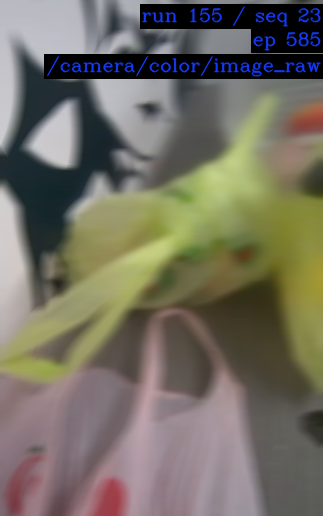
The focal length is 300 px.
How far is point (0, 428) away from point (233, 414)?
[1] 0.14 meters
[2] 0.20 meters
[2]

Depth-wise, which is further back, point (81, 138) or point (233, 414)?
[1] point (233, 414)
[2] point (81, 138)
[2]

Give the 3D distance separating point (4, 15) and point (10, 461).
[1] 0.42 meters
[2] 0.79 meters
[1]

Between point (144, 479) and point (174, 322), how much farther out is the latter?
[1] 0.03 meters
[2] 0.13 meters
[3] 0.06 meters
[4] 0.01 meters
[2]

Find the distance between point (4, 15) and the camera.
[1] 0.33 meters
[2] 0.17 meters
[1]

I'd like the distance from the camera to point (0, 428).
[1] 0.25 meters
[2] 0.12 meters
[1]

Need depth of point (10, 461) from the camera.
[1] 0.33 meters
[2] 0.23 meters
[2]

